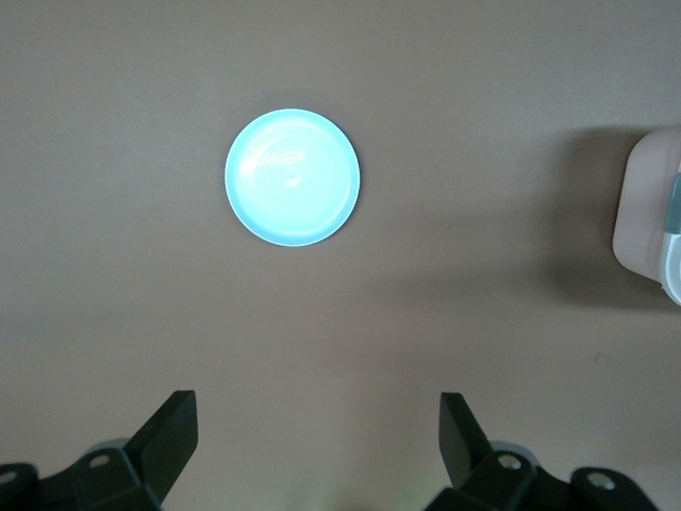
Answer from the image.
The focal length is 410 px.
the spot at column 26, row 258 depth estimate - 61.0 cm
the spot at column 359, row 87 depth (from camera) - 56.0 cm
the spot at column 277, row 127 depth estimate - 56.4 cm
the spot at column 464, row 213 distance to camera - 58.9 cm
